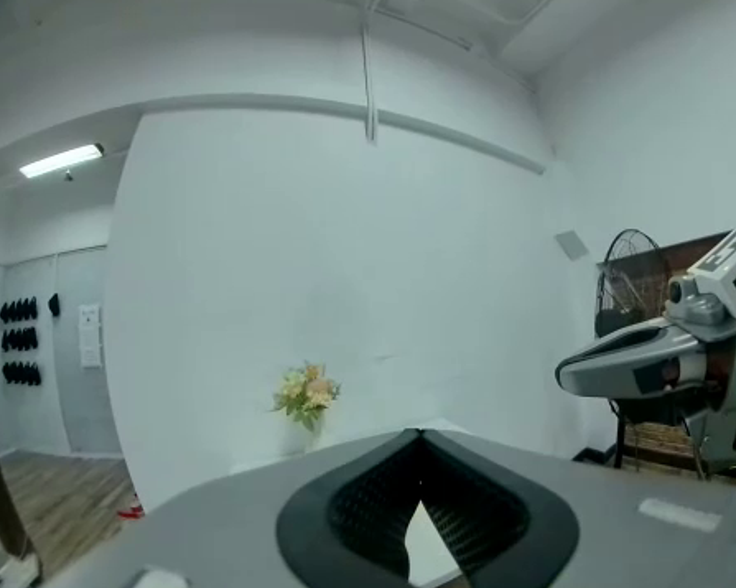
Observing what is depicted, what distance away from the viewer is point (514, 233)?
1.213m

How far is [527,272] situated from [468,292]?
466 mm

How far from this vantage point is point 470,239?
1102 millimetres

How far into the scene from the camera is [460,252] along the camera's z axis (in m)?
1.071

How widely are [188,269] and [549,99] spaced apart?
2527 millimetres

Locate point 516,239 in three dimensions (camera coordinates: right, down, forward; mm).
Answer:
(802, -317, 1207)

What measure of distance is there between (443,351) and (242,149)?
113.1cm

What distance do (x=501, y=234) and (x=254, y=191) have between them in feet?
3.771

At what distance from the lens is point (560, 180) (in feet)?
4.545

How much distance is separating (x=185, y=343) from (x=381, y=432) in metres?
0.731

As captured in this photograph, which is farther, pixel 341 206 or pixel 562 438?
pixel 562 438

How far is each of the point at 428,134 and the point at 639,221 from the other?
131.1 centimetres

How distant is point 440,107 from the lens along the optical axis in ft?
3.716

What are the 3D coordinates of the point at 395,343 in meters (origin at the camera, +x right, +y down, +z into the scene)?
(0.102, 0.185, 0.914)

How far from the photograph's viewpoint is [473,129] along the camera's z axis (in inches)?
46.44

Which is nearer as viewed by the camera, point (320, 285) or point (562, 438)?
point (320, 285)

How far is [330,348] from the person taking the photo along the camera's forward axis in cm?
84.8

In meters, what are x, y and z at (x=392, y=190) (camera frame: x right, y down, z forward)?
(0.096, -0.444, 1.027)

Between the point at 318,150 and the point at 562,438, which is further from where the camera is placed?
the point at 562,438

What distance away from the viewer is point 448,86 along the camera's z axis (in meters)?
1.194

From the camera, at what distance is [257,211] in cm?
86.0
